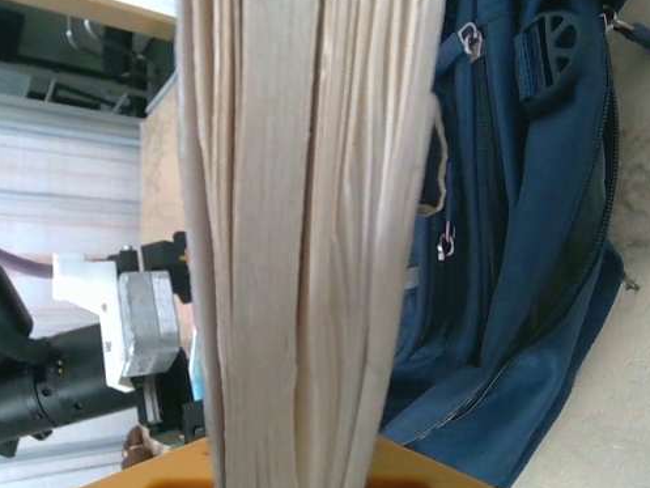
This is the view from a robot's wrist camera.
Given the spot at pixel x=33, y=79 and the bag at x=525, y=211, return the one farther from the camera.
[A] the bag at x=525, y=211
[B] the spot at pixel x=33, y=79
[B] the spot at pixel x=33, y=79
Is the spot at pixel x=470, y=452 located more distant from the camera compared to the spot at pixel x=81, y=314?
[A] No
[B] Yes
[A] No
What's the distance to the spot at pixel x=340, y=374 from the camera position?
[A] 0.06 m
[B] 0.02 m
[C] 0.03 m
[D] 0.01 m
[A] 0.06 m
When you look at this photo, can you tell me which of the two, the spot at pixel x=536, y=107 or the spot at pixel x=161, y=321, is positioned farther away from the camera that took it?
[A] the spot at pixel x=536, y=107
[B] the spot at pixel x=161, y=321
[B] the spot at pixel x=161, y=321
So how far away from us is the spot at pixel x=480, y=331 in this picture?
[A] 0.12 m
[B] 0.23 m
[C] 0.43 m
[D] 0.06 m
[B] 0.23 m
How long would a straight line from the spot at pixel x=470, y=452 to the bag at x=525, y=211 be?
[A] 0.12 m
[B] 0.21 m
[A] 0.12 m
